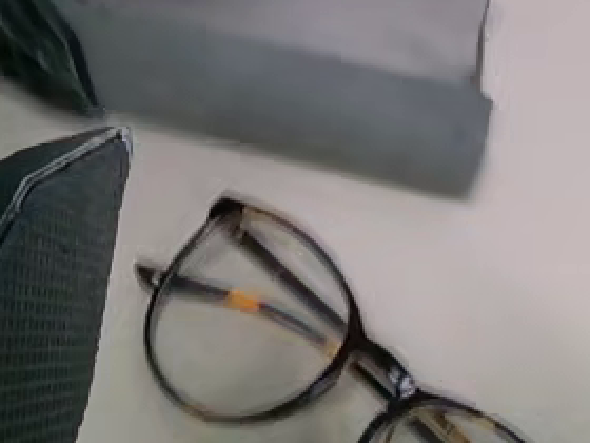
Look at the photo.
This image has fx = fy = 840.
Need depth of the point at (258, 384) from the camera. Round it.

20cm

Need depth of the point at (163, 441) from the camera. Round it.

19cm

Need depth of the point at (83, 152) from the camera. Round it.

9cm

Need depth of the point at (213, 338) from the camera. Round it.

21cm

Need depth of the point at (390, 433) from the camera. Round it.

20cm

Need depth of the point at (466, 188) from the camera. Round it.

26cm

